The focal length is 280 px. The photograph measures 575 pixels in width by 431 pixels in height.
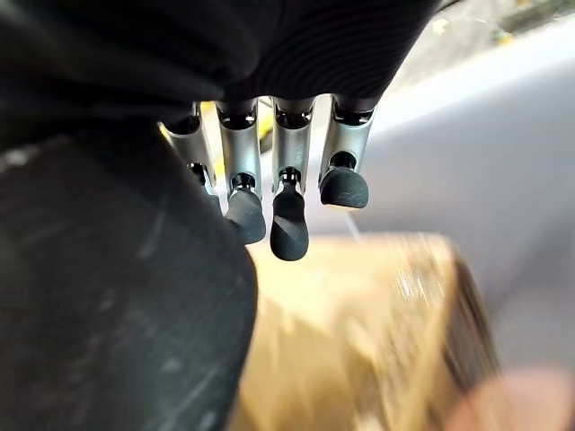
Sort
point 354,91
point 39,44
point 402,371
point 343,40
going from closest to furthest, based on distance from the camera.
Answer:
point 39,44
point 343,40
point 354,91
point 402,371

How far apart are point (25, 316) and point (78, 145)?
3.1 centimetres

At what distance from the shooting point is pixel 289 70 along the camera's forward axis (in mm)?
71

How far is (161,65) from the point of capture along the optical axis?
0.163 feet

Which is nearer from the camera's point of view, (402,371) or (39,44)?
(39,44)

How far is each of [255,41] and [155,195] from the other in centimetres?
3.8

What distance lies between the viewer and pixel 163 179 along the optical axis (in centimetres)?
6.5

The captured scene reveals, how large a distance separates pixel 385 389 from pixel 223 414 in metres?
0.144

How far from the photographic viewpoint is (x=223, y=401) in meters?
0.063

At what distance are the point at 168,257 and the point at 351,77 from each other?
67 mm

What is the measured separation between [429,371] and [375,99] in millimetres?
148

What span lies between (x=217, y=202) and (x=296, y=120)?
5.0 cm

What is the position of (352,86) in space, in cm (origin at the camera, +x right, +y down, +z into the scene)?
(2.3, -4.2, 8.3)

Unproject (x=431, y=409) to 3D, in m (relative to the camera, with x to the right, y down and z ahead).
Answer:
(0.086, 0.098, 0.155)

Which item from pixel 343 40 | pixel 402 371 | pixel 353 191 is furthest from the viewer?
pixel 402 371

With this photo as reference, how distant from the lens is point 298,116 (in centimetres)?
12.2

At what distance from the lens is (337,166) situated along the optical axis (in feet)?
0.445

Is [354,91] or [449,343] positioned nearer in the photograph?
[354,91]

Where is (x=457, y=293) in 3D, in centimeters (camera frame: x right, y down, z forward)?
(11.6, 4.0, 18.1)

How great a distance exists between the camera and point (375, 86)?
3.36 inches

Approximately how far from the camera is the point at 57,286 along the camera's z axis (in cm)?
5.0

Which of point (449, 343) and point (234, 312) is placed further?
point (449, 343)

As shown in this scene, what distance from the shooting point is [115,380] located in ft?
0.169
